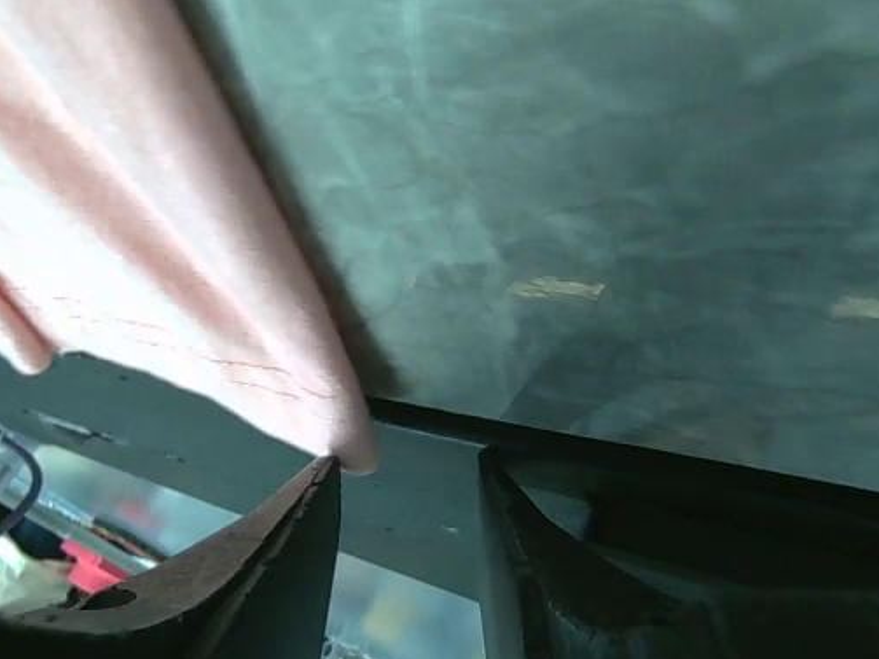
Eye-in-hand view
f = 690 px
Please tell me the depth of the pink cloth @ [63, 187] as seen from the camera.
11.7 centimetres.
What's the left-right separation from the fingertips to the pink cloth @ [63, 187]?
Left 5.8 centimetres.
